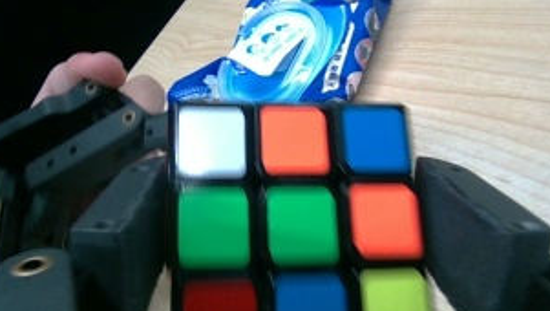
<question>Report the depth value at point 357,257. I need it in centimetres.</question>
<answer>8.7 centimetres</answer>
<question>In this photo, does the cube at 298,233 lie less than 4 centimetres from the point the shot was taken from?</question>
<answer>No</answer>
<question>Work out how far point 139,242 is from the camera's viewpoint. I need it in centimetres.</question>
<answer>7.1 centimetres</answer>
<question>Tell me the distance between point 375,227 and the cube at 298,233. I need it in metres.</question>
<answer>0.017 metres</answer>
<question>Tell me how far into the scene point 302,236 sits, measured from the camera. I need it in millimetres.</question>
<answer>86 millimetres</answer>
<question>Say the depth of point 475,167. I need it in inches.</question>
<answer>7.9 inches</answer>
